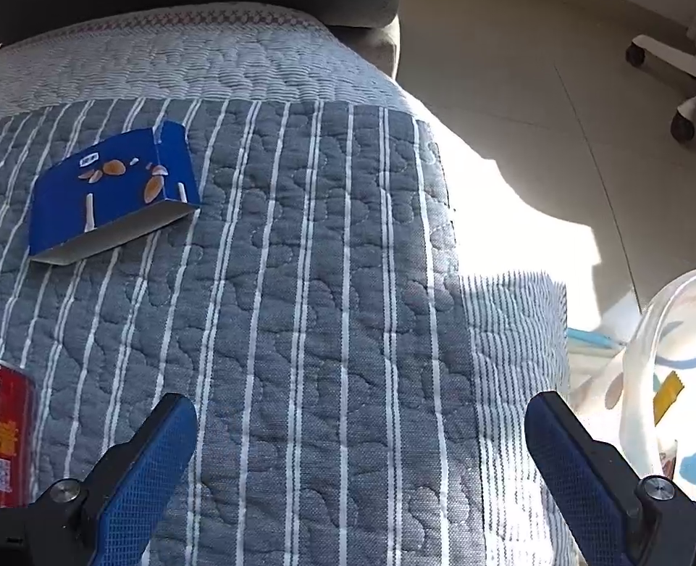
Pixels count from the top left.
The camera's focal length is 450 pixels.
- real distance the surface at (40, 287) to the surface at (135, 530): 192 mm.
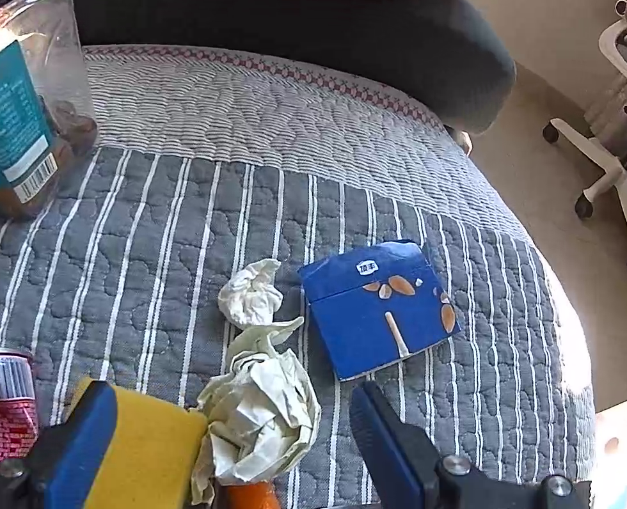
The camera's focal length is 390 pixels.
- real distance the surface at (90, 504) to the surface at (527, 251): 364 mm.
